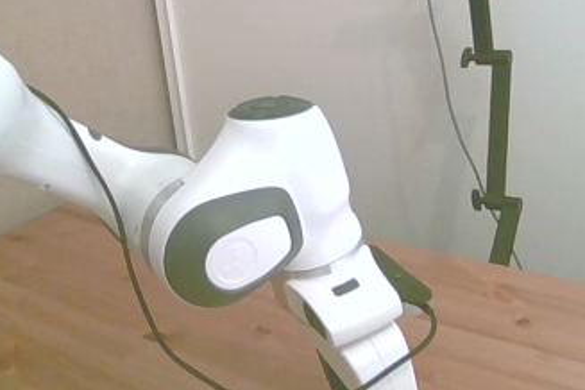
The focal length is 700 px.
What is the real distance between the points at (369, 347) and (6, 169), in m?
0.302
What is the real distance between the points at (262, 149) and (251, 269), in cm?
8.8
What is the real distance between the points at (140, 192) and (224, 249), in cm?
10.3
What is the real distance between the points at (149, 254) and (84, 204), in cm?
8.9
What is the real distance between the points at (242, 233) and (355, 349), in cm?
12.8
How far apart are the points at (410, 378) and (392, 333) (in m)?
0.035
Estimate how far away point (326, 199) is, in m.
0.542
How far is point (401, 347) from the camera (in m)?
0.528
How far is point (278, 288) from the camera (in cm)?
58.7
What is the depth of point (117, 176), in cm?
59.2
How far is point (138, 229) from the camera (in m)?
0.550
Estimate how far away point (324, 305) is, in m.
0.540
